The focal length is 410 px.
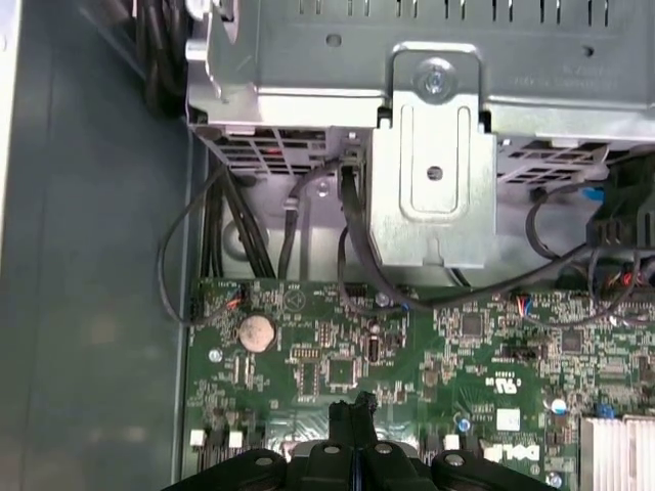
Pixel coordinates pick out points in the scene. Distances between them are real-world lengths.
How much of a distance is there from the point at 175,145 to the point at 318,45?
9.6cm

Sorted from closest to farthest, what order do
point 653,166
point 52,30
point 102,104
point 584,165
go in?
point 52,30 → point 102,104 → point 653,166 → point 584,165

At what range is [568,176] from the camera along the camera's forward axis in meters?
0.22

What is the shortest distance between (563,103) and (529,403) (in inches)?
6.51

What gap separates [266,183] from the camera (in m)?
0.26

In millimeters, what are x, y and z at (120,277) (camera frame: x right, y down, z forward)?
(-82, 11, 161)

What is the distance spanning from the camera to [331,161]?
8.04 inches

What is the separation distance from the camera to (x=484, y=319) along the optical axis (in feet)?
0.77

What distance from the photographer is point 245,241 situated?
24.6cm

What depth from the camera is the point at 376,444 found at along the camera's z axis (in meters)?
0.11

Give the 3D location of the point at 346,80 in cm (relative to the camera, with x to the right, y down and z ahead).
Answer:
(0.8, -6.7, 15.8)

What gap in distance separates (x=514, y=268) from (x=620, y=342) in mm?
72

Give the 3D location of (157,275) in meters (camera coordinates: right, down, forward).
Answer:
(-0.082, 0.012, 0.196)

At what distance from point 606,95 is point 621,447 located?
0.19 metres

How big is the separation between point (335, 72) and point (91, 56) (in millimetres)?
86

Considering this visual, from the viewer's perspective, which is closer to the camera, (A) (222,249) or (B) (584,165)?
(B) (584,165)

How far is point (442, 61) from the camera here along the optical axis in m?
0.16

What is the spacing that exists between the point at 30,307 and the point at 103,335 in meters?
0.04

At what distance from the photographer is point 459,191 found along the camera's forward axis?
6.10 inches

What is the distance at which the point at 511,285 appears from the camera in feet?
0.73

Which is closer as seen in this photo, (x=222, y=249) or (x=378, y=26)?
(x=378, y=26)

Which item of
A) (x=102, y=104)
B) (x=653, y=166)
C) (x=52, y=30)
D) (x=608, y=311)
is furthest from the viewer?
(x=608, y=311)

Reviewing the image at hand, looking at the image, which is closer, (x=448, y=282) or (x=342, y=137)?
(x=342, y=137)
